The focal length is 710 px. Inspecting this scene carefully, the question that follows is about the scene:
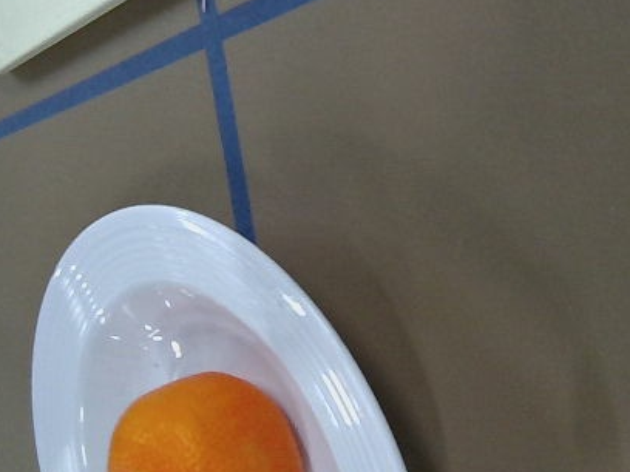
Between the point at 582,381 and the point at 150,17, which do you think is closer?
the point at 582,381

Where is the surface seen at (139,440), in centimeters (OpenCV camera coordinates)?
(-5.9, 6.9, 24.1)

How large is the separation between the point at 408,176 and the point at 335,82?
0.042m

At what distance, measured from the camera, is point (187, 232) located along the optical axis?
0.799ft

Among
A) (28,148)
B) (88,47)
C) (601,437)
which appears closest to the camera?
(601,437)

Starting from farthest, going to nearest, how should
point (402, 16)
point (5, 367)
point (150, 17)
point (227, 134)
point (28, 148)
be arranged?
point (5, 367), point (28, 148), point (150, 17), point (227, 134), point (402, 16)

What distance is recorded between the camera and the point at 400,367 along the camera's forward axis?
23.7cm

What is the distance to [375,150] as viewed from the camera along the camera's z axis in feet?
0.757

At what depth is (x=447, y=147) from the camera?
214mm

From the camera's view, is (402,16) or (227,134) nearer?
(402,16)

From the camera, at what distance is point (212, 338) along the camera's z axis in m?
0.282

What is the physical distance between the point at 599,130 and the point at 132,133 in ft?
0.674

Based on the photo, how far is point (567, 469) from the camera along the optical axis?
20.4 centimetres

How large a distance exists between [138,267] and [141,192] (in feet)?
0.190

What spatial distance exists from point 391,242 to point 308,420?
7.1cm

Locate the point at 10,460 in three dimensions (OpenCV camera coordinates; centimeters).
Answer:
(-19.7, 14.5, 45.8)

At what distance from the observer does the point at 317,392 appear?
0.704ft

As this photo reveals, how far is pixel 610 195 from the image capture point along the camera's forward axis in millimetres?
184

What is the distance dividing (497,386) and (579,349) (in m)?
0.029

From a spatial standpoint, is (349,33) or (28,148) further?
(28,148)

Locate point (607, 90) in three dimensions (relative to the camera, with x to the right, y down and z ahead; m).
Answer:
(0.073, -0.037, 0.181)

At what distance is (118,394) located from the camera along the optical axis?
313 mm

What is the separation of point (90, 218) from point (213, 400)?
14.3cm
